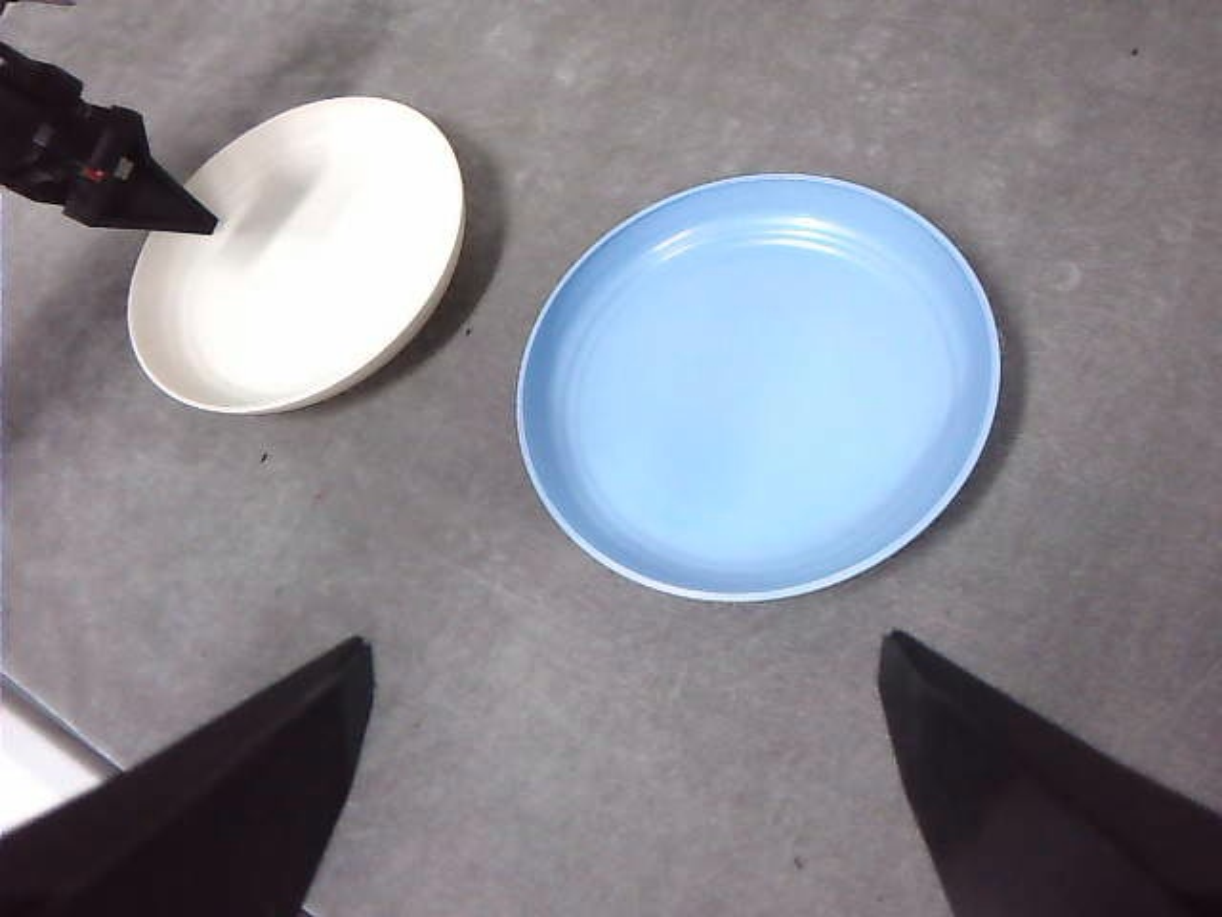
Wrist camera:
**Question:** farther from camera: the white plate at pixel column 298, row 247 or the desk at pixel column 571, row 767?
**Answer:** white plate

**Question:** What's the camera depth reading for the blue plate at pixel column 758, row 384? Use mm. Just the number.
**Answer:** 379

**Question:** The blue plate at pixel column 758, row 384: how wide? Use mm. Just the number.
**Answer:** 199

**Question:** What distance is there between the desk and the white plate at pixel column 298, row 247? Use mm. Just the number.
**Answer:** 328

